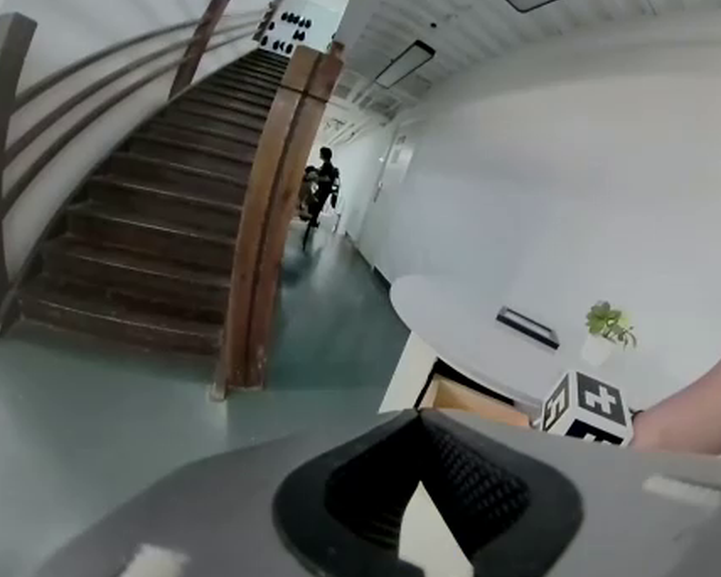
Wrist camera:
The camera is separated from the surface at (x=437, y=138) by 2.40 meters.
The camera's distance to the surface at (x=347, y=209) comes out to 5.05 meters.
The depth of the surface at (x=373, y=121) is 4.17 meters.
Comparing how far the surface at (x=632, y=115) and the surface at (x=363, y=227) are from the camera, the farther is the surface at (x=363, y=227).
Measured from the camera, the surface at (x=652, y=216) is 0.60 meters away.
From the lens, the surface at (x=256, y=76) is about 2.83 meters away.
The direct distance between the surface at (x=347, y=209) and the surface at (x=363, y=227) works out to 1.20 meters.
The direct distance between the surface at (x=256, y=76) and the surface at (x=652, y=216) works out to 4.28 meters.
